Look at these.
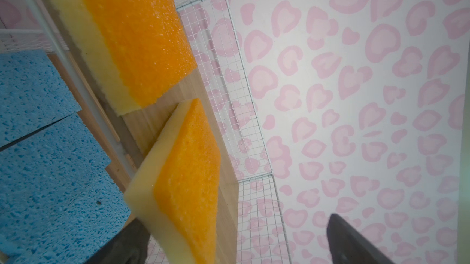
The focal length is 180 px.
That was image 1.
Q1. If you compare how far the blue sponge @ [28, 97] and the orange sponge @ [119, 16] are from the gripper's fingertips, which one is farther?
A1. blue sponge

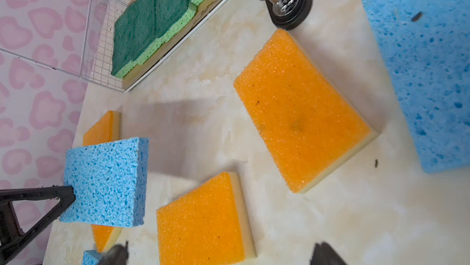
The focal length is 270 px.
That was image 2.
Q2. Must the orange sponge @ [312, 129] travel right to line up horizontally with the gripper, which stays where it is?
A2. Nope.

